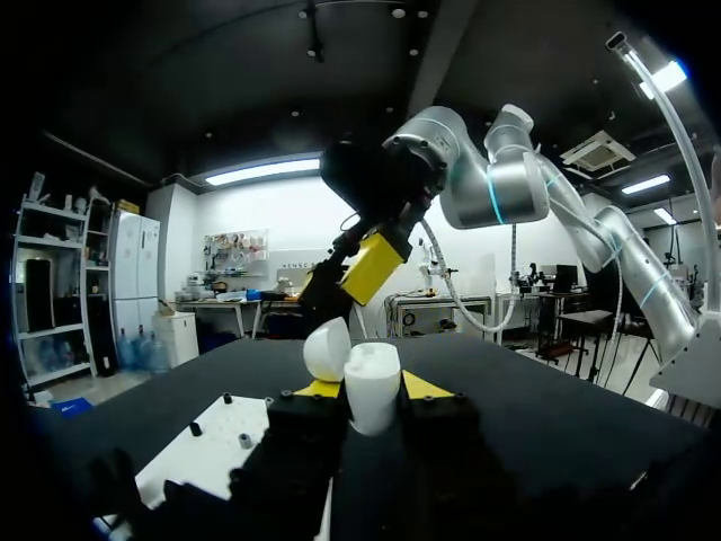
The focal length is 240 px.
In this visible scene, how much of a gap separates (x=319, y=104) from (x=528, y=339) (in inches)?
175.96

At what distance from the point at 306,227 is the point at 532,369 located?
314.1 centimetres

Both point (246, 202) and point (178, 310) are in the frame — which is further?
point (246, 202)

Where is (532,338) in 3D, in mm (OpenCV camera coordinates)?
(2405, 851, 3053)

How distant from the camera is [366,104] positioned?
2.468m

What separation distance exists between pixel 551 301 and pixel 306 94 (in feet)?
13.691

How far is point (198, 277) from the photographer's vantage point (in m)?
2.806

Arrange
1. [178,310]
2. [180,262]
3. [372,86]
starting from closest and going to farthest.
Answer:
[372,86] < [178,310] < [180,262]

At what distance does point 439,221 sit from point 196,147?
13.051ft

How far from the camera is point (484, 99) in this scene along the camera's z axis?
88.58 inches

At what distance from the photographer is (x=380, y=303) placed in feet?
9.891

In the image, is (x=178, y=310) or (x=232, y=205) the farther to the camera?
(x=232, y=205)

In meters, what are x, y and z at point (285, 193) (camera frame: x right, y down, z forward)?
(-1.330, -1.315, 3.094)

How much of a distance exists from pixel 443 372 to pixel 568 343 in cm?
296.7

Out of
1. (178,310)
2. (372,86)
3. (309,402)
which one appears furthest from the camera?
(178,310)

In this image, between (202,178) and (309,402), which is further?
(202,178)

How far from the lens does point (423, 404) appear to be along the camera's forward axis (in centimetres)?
8.2

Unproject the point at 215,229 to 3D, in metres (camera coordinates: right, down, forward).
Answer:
(-2.508, -0.847, 3.004)

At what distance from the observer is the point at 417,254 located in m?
3.026

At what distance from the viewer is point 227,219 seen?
9.918 ft

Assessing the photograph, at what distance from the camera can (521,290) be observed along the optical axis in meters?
2.568

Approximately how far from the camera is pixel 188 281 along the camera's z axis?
2717mm

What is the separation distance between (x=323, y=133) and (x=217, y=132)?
165.3 centimetres
